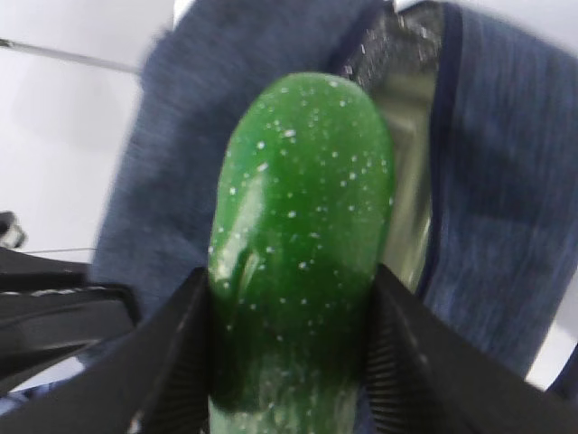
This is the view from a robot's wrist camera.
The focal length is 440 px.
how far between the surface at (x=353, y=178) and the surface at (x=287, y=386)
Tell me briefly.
roughly 4.9 cm
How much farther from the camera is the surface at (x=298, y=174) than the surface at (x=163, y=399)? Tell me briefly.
About 2.9 cm further away.
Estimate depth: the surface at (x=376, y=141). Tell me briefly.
It's 10.4 cm away.
